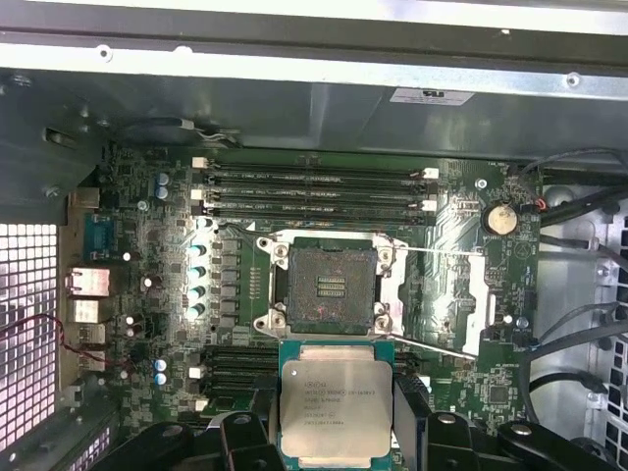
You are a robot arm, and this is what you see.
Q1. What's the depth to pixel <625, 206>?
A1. ~0.275 metres

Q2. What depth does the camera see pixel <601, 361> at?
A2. ~0.289 metres

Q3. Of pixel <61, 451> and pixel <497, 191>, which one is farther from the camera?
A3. pixel <497, 191>

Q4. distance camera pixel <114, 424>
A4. ~0.262 metres

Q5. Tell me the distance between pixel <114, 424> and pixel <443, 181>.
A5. ~0.280 metres

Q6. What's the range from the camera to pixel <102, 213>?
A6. ~0.262 metres

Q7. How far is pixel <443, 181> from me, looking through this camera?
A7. ~0.267 metres

